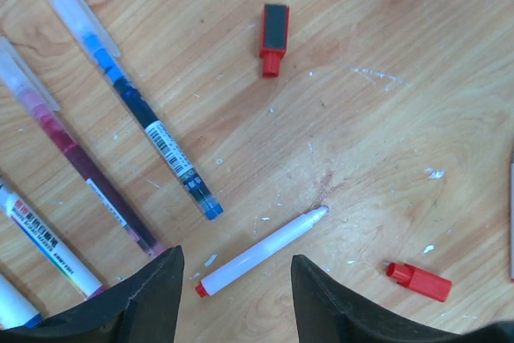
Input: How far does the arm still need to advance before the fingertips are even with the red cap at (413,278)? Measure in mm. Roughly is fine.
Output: 13mm
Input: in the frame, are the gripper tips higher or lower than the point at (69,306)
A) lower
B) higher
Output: B)
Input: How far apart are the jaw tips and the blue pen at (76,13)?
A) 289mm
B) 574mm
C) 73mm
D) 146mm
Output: D)
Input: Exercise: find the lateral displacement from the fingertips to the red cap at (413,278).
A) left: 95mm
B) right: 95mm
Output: B)
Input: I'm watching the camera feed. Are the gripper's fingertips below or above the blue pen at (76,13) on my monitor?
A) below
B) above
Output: A)
